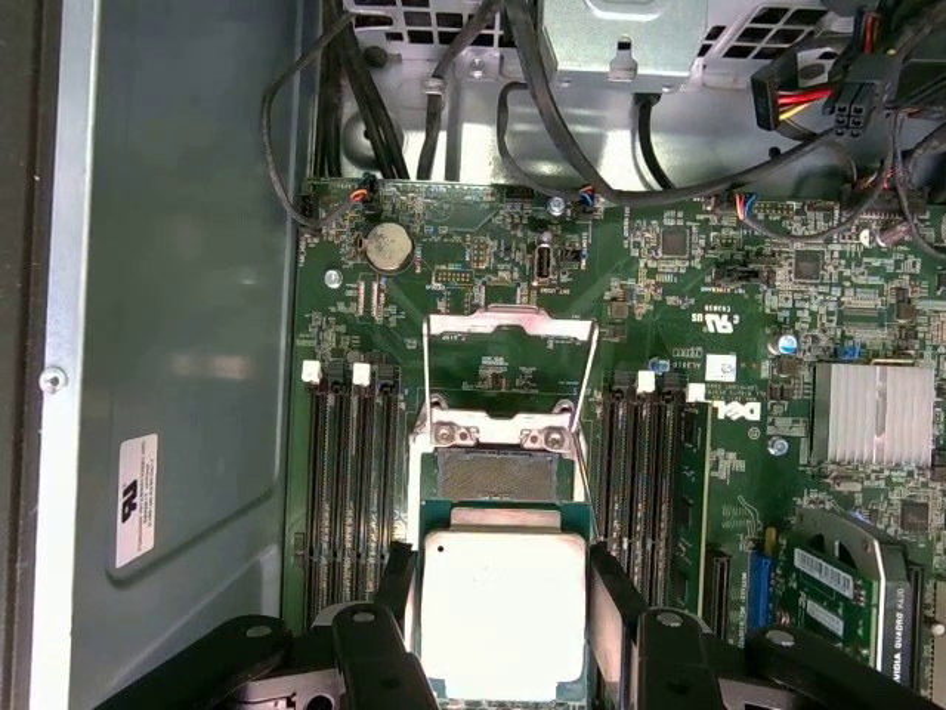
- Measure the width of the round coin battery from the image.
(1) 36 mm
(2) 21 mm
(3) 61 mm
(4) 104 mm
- 2
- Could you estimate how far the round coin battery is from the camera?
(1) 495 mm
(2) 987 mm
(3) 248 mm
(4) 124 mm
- 3
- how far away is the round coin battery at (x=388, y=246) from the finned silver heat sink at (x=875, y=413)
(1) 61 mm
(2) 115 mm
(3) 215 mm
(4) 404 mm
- 3
